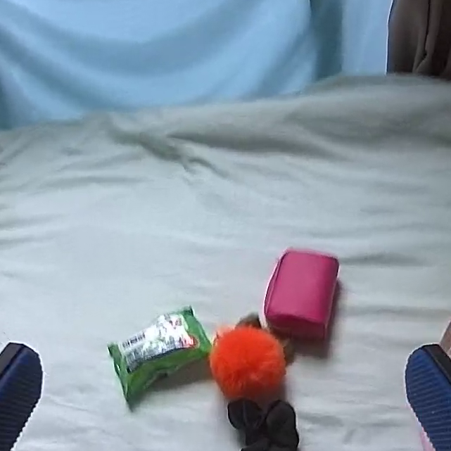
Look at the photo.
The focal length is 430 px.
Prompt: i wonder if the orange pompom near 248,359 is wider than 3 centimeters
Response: Yes.

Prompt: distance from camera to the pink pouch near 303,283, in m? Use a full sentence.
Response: The distance from the camera to the pink pouch near 303,283 is 0.462 meters.

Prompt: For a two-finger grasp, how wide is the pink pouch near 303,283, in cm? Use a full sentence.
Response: To fit around the pink pouch near 303,283, the fingers should spread 7.2 centimeters.

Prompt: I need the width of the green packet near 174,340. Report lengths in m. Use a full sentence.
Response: To fit around the green packet near 174,340, the fingers should spread 0.054 meters.

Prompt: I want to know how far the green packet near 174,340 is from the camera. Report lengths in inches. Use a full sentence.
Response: The green packet near 174,340 has a depth from the camera of 17.4 inches.

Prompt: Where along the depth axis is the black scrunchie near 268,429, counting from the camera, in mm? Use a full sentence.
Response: Looking through the camera, the black scrunchie near 268,429 is about 368 millimeters away.

